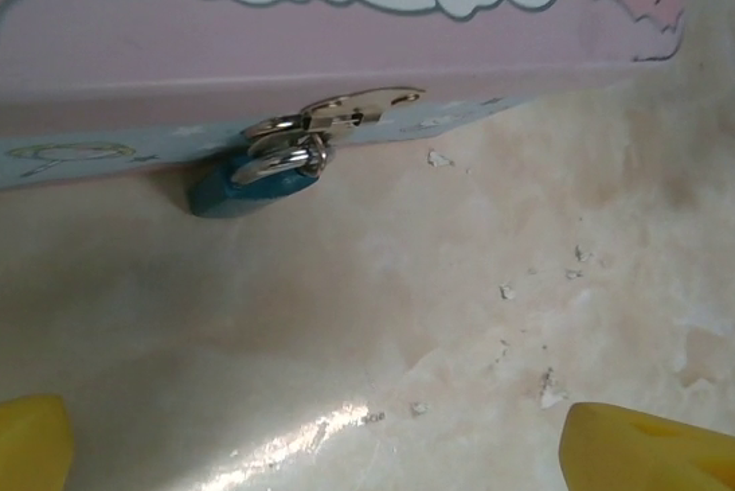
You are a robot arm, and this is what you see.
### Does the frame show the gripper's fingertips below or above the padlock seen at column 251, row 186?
Below.

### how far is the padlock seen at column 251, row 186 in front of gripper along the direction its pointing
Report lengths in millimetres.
36 millimetres.

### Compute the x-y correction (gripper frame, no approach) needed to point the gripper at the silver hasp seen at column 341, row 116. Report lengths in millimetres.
4 millimetres right / 50 millimetres up.

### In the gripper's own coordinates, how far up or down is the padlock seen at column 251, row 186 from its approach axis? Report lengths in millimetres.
31 millimetres up.

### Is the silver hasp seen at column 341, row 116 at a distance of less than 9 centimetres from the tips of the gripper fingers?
Yep.

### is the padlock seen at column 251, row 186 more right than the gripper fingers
Nope.

